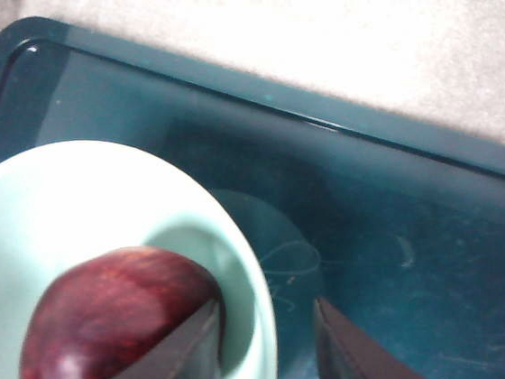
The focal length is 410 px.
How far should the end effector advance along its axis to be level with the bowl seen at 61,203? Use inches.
1.1in
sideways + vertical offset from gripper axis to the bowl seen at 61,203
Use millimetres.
70mm left; 25mm up
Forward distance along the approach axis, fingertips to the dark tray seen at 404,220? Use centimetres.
3.4cm
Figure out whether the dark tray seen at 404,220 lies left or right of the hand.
right
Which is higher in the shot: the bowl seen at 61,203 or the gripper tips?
the bowl seen at 61,203
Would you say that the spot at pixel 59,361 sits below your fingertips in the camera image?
yes
